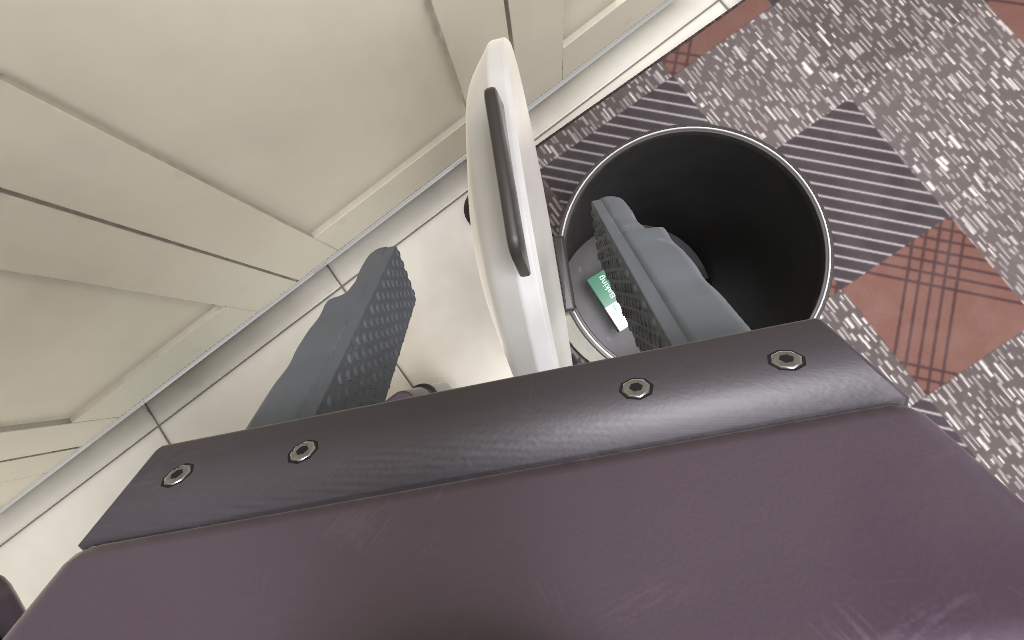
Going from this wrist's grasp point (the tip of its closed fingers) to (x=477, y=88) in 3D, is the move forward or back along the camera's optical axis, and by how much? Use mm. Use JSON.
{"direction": "forward", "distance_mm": 51}

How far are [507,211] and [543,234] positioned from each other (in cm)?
10.8

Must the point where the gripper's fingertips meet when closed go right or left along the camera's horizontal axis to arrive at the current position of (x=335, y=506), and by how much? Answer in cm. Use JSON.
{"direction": "left", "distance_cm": 1.8}

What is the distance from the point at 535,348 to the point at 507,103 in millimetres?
109

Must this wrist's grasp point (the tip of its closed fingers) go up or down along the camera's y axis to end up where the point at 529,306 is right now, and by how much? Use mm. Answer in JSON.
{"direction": "down", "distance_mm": 20}

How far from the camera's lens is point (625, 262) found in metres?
0.128

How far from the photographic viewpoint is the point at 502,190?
7.26 inches

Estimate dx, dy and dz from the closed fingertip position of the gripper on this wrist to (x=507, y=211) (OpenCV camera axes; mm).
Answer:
(3, -15, 0)

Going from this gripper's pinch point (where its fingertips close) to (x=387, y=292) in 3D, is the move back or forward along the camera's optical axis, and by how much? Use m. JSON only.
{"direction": "back", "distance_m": 0.024}

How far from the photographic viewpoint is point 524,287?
0.209 metres

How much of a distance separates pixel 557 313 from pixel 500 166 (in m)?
0.128

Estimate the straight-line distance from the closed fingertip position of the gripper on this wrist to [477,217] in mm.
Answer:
49

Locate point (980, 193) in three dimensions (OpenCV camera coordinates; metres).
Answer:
(0.729, -0.197, 0.756)

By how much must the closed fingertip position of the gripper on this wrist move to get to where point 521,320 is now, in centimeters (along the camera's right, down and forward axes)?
(0.9, 2.6, 3.3)

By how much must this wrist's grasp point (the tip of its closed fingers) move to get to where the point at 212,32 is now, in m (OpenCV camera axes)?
(-0.195, -0.167, 0.141)

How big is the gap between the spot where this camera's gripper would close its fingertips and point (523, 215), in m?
0.029

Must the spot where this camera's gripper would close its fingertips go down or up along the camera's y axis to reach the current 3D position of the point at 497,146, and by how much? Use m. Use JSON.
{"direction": "up", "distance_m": 0.041}

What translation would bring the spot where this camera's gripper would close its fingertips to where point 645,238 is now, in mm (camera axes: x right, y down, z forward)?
(42, 3, -48)

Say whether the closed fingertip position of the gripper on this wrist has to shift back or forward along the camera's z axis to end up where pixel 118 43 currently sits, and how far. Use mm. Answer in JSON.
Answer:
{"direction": "forward", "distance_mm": 111}

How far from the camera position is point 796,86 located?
794 mm
